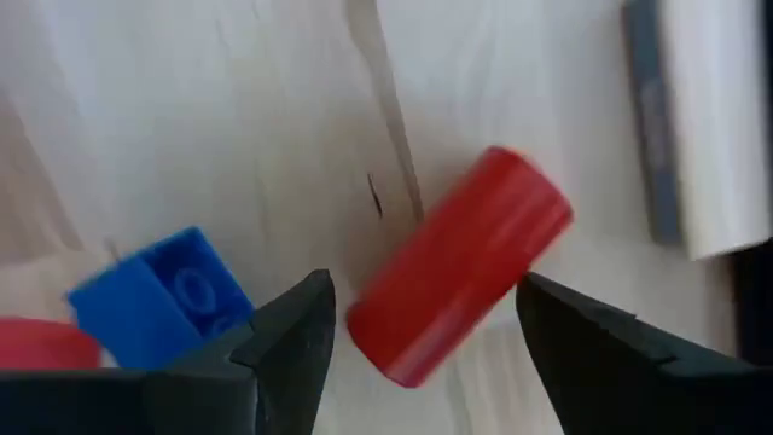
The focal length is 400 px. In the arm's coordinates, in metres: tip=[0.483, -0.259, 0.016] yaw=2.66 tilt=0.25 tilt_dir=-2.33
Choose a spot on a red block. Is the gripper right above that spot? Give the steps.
Red block: at (459, 280)
Spot straight below the gripper: (431, 287)
Gap right in the picture ≈ 0.004 m
Gap up in the picture ≈ 0.005 m
Picture right, in the arm's axes = (cos(yaw), sin(yaw)) = (cos(2.66), sin(2.66)) = (-0.886, 0.463)
Picture up, in the arm's axes = (-sin(yaw), cos(yaw)) = (-0.463, -0.886)
Move = gap right × picture right + gap up × picture up = 0.004 × (-0.886, 0.463) + 0.005 × (-0.463, -0.886) = (-0.006, -0.003) m
Target = tip + move = (0.483, -0.259) + (-0.006, -0.003) = (0.477, -0.262) m
Distance to move = √((-0.006)² + (-0.003)²) = 0.007 m
Lined up (within 0.02 m)? 0.007 < 0.02, so yes
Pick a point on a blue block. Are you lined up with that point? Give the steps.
Blue block: at (163, 296)
Spot straight below the gripper: (431, 287)
Gap right in the picture ≈ -0.064 m
Gap up in the picture ≈ 0.004 m
Picture right, in the arm's axes = (cos(yaw), sin(yaw)) = (cos(2.66), sin(2.66)) = (-0.886, 0.463)
Picture up, in the arm's axes = (-sin(yaw), cos(yaw)) = (-0.463, -0.886)
Move = gap right × picture right + gap up × picture up = -0.064 × (-0.886, 0.463) + 0.004 × (-0.463, -0.886) = (0.055, -0.033) m
Target = tip + move = (0.483, -0.259) + (0.055, -0.033) = (0.538, -0.292) m
Distance to move = √(0.055² + (-0.033)²) = 0.064 m
Lined up (within 0.02 m)? 0.064 ≥ 0.02, so no
